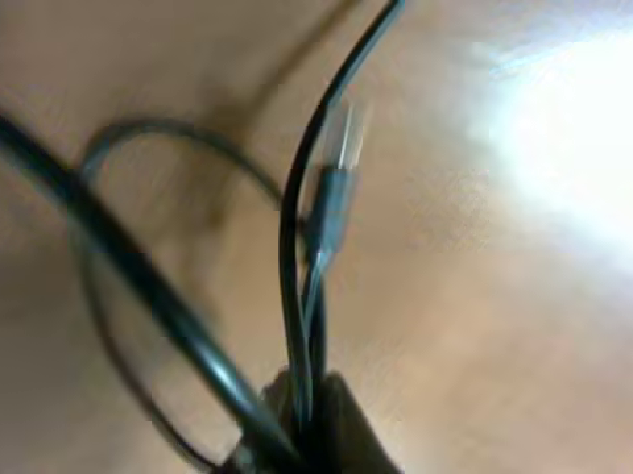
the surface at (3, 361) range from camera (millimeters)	139
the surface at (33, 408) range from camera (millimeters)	145
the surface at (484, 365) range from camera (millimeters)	143
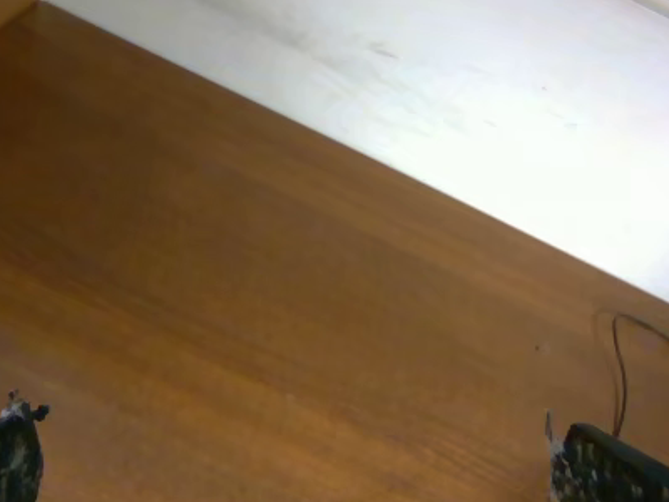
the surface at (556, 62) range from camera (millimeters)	681
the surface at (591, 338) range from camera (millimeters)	809
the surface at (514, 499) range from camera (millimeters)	627
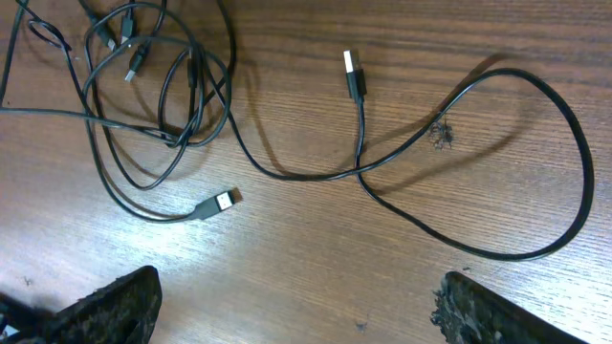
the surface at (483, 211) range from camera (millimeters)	189
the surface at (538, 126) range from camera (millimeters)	172
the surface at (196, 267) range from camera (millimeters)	286
